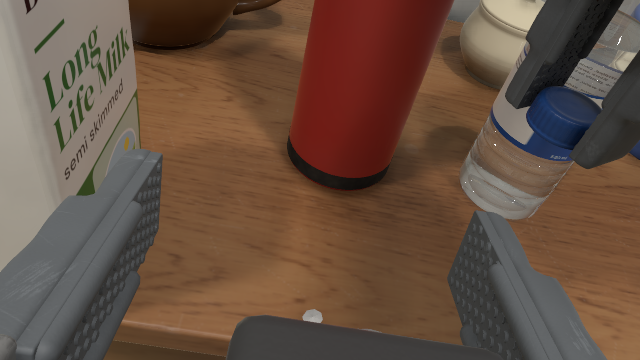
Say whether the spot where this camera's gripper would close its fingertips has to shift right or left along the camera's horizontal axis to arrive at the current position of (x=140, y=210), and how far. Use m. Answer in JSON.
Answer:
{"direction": "left", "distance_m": 0.042}

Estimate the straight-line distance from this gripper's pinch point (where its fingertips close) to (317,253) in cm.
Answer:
15.3

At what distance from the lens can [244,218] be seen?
31.6cm

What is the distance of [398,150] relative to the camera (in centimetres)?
39.1

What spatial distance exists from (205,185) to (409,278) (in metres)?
0.14

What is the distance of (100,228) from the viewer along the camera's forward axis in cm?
11.1

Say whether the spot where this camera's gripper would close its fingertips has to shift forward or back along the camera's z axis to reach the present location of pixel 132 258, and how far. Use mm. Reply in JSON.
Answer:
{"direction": "back", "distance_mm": 25}

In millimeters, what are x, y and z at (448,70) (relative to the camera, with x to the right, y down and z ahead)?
(125, -107, 490)

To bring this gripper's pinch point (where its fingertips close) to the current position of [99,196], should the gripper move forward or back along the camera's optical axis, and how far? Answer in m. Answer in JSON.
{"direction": "back", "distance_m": 0.037}

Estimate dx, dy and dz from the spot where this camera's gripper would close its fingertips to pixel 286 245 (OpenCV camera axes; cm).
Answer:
(-1.9, 2.8, 15.0)

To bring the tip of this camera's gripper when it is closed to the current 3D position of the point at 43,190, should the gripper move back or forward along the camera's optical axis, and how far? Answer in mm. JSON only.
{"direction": "forward", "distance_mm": 23}

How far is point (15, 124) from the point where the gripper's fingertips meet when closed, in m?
0.10

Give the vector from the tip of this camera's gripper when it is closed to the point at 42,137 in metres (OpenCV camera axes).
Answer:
(-0.089, -0.026, 0.007)

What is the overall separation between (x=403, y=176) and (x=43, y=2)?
26.9 centimetres

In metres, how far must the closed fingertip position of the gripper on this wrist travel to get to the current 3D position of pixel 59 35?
0.10

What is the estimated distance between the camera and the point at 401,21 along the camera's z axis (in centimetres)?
25.6

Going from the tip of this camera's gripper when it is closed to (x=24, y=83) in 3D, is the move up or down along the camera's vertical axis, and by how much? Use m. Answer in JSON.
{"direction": "up", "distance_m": 0.041}

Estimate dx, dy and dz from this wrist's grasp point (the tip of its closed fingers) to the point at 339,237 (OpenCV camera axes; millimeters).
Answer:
(14, 24, 162)

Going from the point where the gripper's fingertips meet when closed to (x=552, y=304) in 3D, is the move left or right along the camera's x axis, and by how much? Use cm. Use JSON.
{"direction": "right", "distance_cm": 5.7}

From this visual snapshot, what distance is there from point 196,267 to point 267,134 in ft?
0.42
